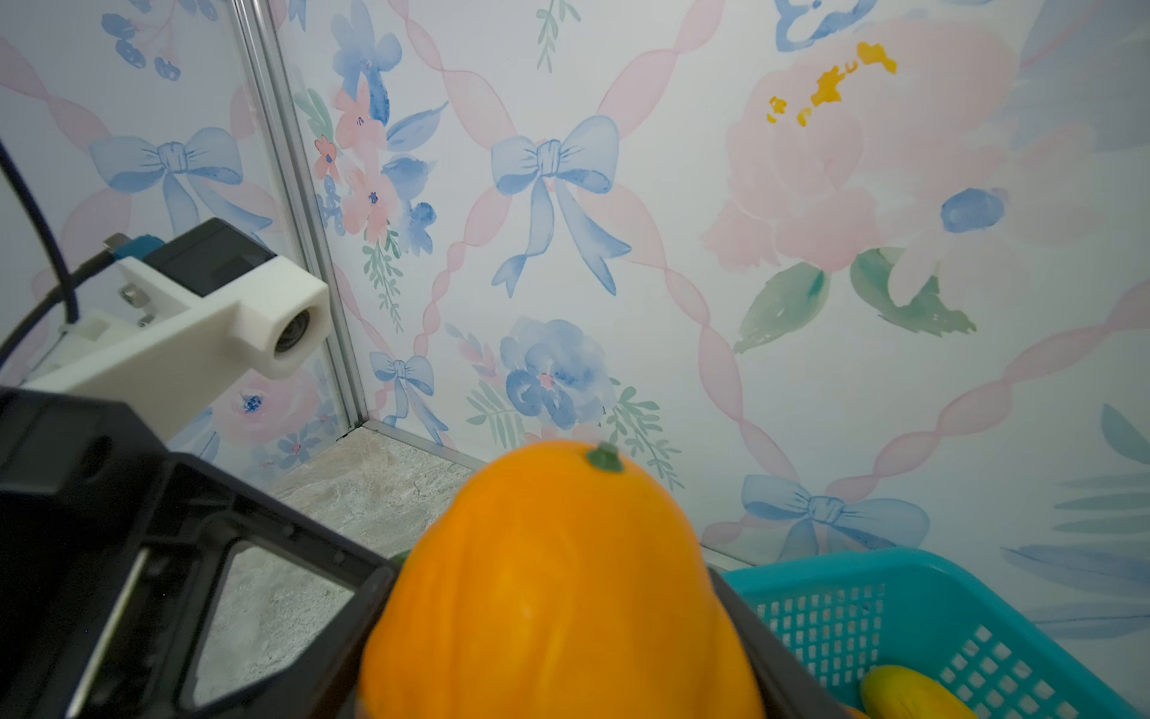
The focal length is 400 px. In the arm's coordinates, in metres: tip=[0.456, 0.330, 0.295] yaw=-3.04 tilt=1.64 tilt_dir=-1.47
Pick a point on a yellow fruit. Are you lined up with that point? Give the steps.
Yellow fruit: pixel (900, 692)
Where the gripper would land, going straight down: (552, 589)
Offset right in the picture ≈ 0.232 m
Offset up in the picture ≈ 0.108 m, after correcting for the viewing angle (in raw pixels, the point is below the landing spot)
Picture right, in the arm's axes = (cos(yaw), sin(yaw)) = (cos(-3.04), sin(-3.04)) = (-0.995, -0.101)
Picture up, in the arm's axes = (-sin(yaw), cos(yaw)) = (0.101, -0.995)
Move = offset right × picture right + offset up × picture up = 0.232 × (-0.995, -0.101) + 0.108 × (0.101, -0.995) = (-0.220, -0.131) m
New position = tip + move = (0.456, 0.330) + (-0.220, -0.131) = (0.236, 0.199) m
Distance to move = √((-0.220)² + (-0.131)²) = 0.256 m
Lined up (within 0.02 m)? 0.256 ≥ 0.02, so no
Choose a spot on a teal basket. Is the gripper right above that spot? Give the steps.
Teal basket: pixel (880, 607)
Where the gripper would land, going straight down: (552, 589)
Offset right in the picture ≈ 0.242 m
Offset up in the picture ≈ 0.149 m, after correcting for the viewing angle (in raw pixels, the point is below the landing spot)
Picture right, in the arm's axes = (cos(yaw), sin(yaw)) = (cos(-3.04), sin(-3.04)) = (-0.995, -0.101)
Picture up, in the arm's axes = (-sin(yaw), cos(yaw)) = (0.101, -0.995)
Move = offset right × picture right + offset up × picture up = 0.242 × (-0.995, -0.101) + 0.149 × (0.101, -0.995) = (-0.226, -0.173) m
New position = tip + move = (0.456, 0.330) + (-0.226, -0.173) = (0.230, 0.157) m
Distance to move = √((-0.226)² + (-0.173)²) = 0.285 m
Lined up (within 0.02 m)? 0.285 ≥ 0.02, so no
